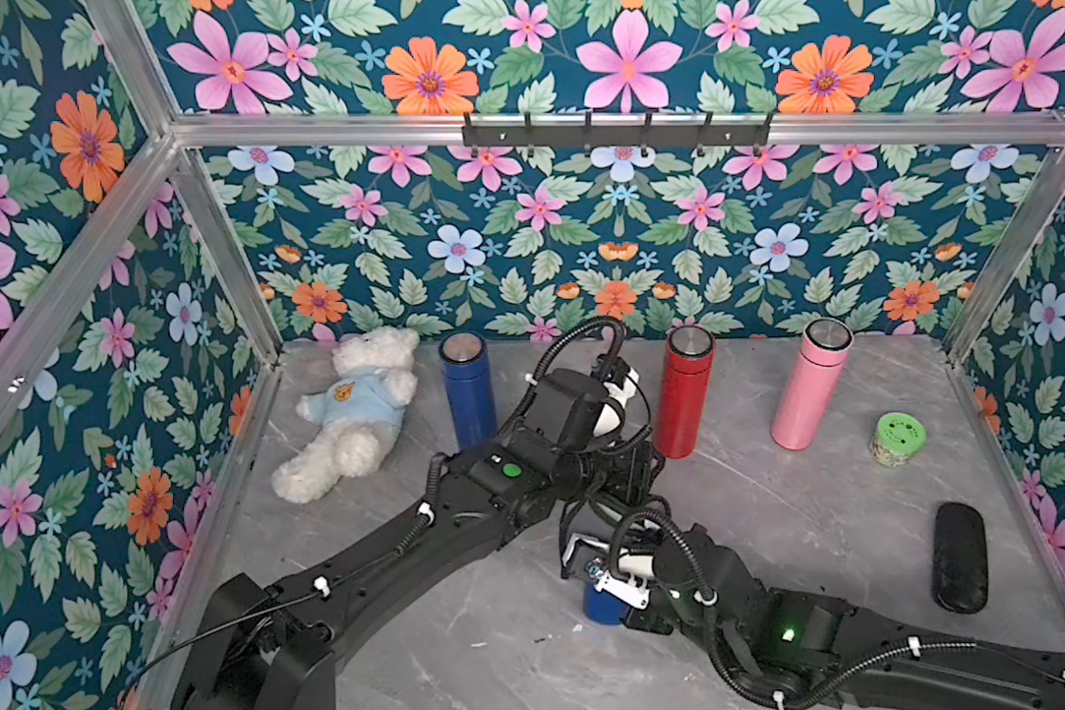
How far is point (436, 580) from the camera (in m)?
0.54
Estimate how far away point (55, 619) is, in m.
0.78
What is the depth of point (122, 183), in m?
0.86
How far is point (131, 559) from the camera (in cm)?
91.3
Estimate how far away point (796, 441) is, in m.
1.09
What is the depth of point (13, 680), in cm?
72.8
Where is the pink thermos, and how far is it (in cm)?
(826, 342), 93.3 cm
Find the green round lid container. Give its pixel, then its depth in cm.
(898, 436), 104.5 cm
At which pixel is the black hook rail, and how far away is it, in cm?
(527, 136), 93.6 cm
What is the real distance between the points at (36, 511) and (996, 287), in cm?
133.1
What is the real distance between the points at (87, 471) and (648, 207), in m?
0.80
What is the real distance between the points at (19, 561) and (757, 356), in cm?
103.2
